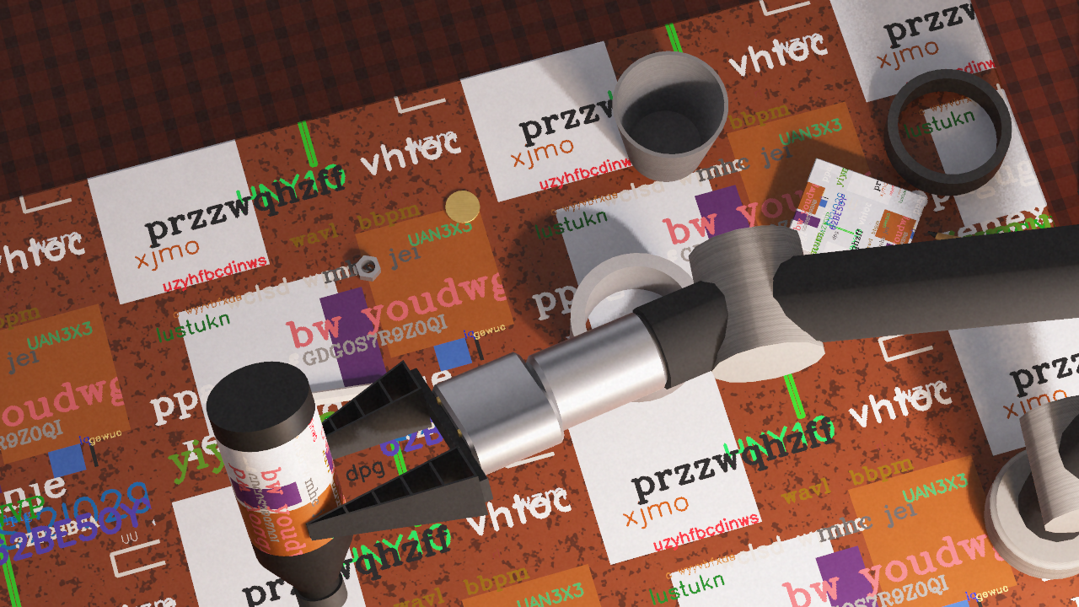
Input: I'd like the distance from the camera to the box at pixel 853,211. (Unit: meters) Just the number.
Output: 2.13
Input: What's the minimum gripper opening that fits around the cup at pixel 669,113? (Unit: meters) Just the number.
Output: 0.09
